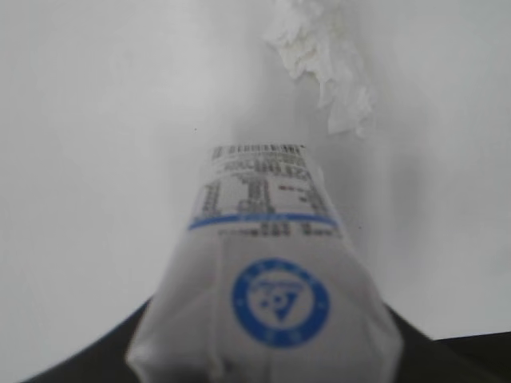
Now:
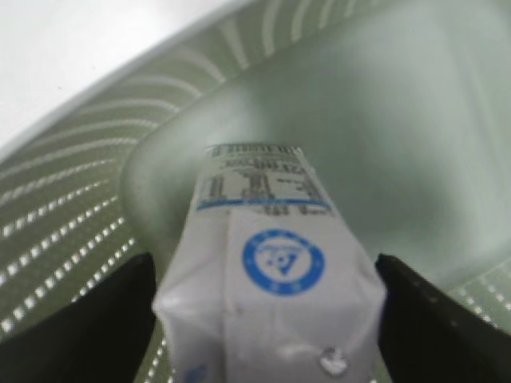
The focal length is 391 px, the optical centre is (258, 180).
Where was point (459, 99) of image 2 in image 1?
out of view
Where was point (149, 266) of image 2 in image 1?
on the gripper
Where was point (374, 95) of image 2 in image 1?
out of view
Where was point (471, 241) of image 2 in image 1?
out of view
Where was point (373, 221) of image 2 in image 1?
out of view
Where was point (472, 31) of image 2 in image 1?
out of view
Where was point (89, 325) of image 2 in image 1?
on the gripper
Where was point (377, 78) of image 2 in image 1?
out of view
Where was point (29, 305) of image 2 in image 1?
out of view
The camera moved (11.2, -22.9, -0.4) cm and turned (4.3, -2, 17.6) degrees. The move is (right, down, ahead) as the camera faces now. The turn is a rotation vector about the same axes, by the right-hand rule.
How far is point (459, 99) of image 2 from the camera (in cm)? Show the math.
Same point in image 1: out of view, so can't triangulate
Depth ~ 16.4 cm
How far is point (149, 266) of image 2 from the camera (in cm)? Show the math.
Same point in image 1: it moves with the camera, so can't triangulate
Depth ~ 11.3 cm
